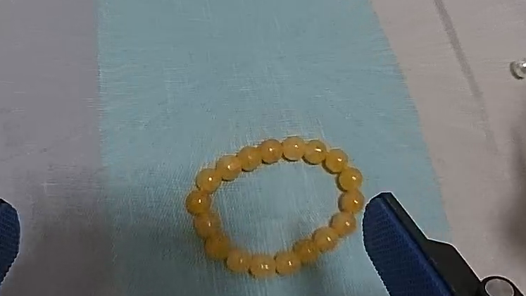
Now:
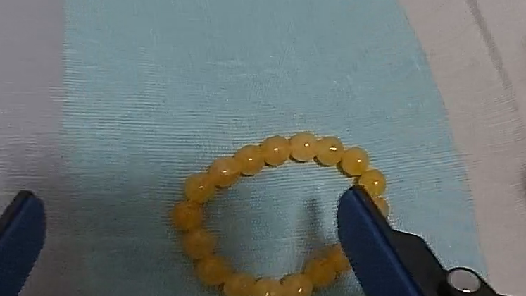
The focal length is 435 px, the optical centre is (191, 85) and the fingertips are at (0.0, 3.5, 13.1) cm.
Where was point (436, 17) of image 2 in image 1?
[412, 37]
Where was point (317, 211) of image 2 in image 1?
[305, 201]
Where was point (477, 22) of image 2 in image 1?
[450, 38]
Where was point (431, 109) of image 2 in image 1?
[405, 117]
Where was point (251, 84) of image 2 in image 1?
[249, 95]
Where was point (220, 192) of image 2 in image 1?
[225, 183]
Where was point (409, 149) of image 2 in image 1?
[384, 152]
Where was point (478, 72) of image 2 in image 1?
[450, 86]
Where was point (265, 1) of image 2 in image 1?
[263, 24]
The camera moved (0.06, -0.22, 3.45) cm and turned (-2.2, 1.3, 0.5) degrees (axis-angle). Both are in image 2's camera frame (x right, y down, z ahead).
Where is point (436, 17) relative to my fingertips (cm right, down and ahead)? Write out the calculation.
Match in image 1: (412, 37)
Lens distortion: too large to triangulate
Depth ≈ 17.6 cm
Right of the camera ≈ 11.3 cm
Down from the camera ≈ -3.1 cm
From the fingertips = (right, down, depth) − fingertips = (11.3, -3.1, 17.6) − (0.0, 3.5, 13.1) = (11.3, -6.6, 4.5) cm
Between the fingers? no
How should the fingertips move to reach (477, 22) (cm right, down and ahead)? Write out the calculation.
Match in image 1: (450, 38)
Lens distortion: too large to triangulate
Depth ≈ 17.7 cm
Right of the camera ≈ 14.0 cm
Down from the camera ≈ -3.1 cm
From the fingertips = (right, down, depth) − fingertips = (14.0, -3.1, 17.7) − (0.0, 3.5, 13.1) = (14.0, -6.6, 4.6) cm
Between the fingers? no
